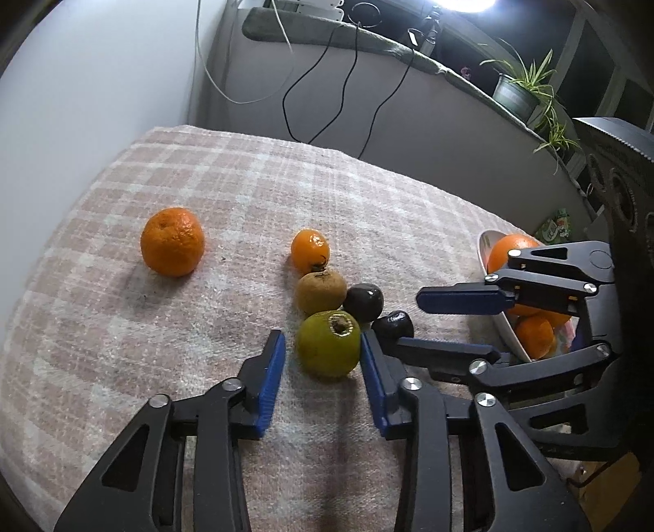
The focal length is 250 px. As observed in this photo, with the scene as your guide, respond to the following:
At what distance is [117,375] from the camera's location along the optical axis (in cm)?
8.4

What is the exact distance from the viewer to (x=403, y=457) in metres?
0.100

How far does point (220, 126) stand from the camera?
0.477 metres

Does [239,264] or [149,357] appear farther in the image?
[239,264]

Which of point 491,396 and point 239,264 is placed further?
point 239,264

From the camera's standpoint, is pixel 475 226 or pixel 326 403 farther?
pixel 475 226

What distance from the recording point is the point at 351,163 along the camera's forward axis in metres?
0.279

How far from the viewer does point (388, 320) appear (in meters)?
0.136

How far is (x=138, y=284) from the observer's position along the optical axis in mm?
117

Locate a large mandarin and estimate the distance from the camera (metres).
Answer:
(173, 242), 0.113 metres

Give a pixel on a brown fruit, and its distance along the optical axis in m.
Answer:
(321,291), 0.133 m

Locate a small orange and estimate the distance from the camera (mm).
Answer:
[310,251], 150 mm

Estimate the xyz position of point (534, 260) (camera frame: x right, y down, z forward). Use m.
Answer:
(0.124, -0.007, 0.109)

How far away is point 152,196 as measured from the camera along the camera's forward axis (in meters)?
0.160

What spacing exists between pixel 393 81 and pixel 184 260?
0.532 metres

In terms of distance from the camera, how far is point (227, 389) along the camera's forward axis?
74 mm

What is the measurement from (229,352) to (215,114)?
1.838 feet

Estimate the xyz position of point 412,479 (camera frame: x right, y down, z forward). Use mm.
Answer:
(21, 49, 41)

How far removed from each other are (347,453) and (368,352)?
0.174ft

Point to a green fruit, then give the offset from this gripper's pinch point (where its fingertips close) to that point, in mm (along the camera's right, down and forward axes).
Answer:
(329, 344), offset (3, -3, -22)

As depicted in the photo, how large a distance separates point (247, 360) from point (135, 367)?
0.061m
